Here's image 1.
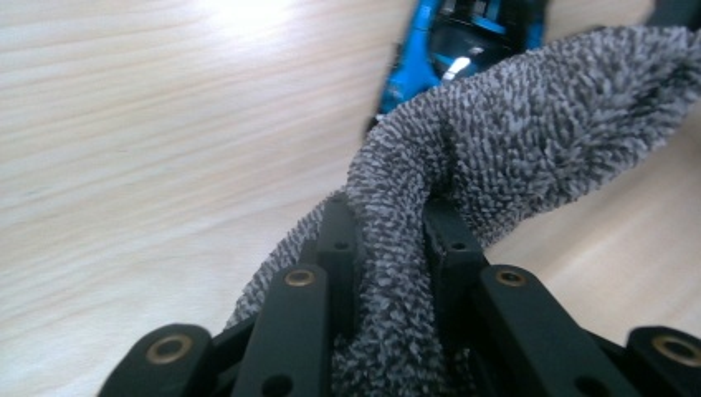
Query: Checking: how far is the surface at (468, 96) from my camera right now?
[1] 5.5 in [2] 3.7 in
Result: [2]
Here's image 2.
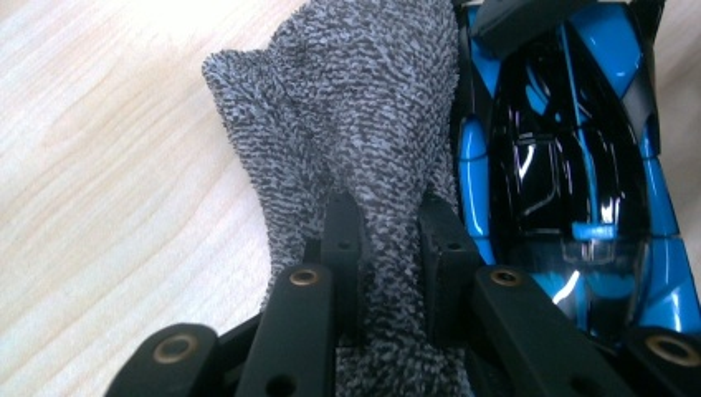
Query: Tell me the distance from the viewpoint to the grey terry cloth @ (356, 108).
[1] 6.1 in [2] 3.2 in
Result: [2]
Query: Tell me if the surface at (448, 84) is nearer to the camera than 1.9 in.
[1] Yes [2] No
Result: [2]
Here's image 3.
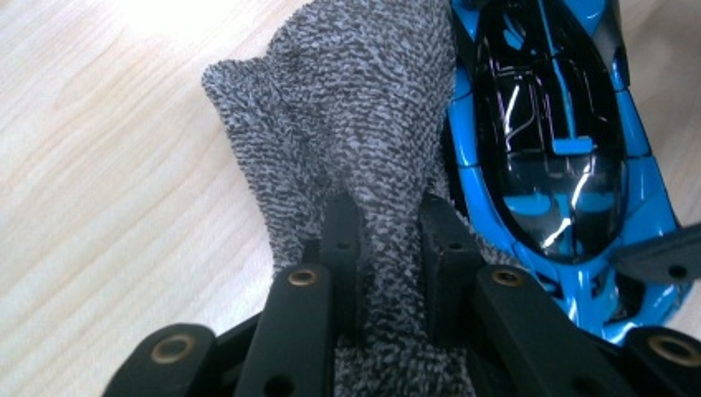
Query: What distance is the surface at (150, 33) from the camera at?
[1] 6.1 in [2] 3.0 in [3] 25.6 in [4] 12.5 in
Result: [1]
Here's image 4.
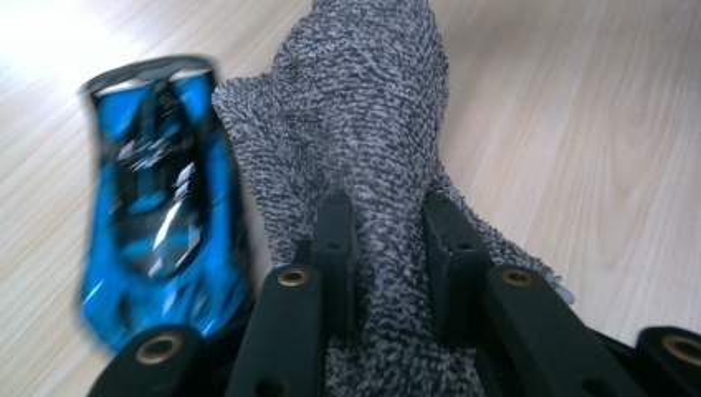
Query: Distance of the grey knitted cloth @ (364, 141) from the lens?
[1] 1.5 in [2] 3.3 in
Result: [2]
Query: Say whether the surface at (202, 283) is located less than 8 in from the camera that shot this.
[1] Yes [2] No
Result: [1]
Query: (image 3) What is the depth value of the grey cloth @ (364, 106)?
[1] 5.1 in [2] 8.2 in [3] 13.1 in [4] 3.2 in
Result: [4]
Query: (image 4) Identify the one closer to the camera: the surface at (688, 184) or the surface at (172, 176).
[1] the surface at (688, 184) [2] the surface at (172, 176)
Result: [2]
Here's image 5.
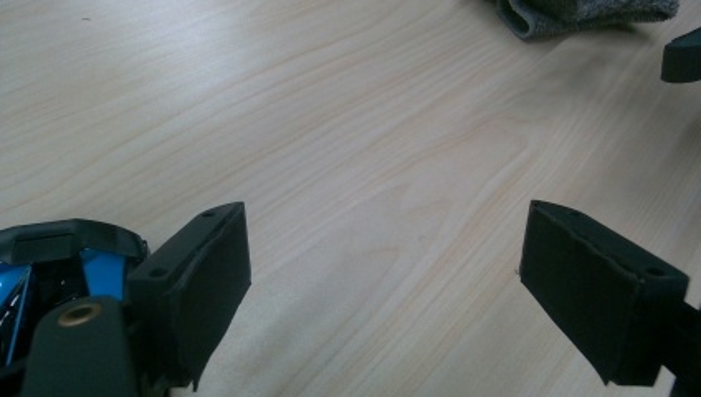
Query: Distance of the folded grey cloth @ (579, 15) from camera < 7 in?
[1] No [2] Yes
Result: [1]
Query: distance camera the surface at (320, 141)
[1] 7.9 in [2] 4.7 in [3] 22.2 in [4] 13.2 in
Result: [1]
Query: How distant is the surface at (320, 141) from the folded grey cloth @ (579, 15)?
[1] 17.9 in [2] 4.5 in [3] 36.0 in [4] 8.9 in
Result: [4]
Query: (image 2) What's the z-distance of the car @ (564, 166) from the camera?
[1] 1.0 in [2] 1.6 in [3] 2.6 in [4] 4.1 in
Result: [4]
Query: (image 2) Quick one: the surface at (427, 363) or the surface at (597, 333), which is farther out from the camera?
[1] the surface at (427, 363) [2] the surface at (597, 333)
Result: [2]
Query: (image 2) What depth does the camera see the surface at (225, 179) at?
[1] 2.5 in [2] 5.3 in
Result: [2]
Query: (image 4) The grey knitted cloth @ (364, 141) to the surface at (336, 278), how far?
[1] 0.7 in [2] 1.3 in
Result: [2]
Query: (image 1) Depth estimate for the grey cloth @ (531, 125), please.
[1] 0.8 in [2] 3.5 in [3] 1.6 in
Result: [2]
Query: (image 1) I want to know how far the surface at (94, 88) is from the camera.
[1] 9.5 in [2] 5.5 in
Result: [2]
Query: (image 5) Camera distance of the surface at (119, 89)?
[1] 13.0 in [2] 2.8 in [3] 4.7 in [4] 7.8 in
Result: [4]
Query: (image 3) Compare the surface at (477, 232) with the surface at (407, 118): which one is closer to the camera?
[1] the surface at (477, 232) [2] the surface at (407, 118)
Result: [2]
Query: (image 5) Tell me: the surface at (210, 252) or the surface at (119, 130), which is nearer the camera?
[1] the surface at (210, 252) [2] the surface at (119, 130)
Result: [1]
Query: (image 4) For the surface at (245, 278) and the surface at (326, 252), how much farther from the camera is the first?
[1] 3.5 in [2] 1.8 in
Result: [1]
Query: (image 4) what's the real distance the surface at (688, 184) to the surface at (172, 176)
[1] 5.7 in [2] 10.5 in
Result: [2]
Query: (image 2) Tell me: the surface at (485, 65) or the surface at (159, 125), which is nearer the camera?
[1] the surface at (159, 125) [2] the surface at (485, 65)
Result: [2]
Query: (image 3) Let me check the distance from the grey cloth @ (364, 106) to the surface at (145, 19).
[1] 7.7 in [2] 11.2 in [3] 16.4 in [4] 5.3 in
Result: [4]
